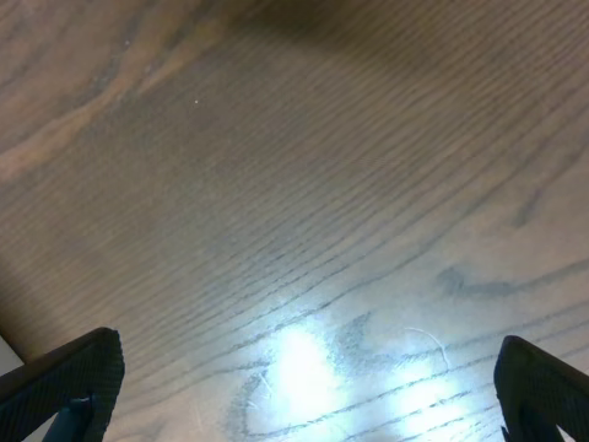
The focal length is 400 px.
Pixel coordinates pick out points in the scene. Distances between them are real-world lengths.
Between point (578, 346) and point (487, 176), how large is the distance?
12.1 cm

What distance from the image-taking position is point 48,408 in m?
0.072

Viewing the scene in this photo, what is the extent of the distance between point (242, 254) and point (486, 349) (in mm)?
161

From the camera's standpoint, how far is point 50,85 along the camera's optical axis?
23.4 cm

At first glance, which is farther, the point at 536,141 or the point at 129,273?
the point at 129,273

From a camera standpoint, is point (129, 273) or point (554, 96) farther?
point (129, 273)

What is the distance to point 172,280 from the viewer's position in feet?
0.823

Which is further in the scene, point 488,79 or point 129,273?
point 129,273

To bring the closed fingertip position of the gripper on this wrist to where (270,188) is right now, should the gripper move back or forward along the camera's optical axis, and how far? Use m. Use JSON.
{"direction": "forward", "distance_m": 0.140}

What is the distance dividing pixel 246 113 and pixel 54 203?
0.132m

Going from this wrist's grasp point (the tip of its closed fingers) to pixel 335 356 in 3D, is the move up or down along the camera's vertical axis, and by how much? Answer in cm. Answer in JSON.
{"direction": "down", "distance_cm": 5.1}

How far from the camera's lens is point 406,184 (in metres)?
0.227

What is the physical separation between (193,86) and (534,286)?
9.10 inches

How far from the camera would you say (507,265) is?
231mm

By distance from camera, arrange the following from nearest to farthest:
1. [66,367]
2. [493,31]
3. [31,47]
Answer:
[66,367] < [493,31] < [31,47]

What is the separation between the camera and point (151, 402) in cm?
26.9

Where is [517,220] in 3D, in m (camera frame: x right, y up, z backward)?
(0.128, 0.000, -0.225)

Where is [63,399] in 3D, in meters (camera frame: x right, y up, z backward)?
(-0.044, -0.034, -0.076)

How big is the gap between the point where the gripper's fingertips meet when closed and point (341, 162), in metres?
0.152

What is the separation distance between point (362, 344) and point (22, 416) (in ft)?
0.680

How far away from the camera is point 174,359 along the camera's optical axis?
10.29 inches

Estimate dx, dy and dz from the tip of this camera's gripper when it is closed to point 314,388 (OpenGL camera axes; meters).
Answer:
(0.011, -0.074, -0.162)

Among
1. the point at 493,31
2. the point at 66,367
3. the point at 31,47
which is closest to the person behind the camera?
the point at 66,367

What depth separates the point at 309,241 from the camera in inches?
9.39

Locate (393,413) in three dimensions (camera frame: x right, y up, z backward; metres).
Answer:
(0.064, -0.124, -0.255)

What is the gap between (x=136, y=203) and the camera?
243mm
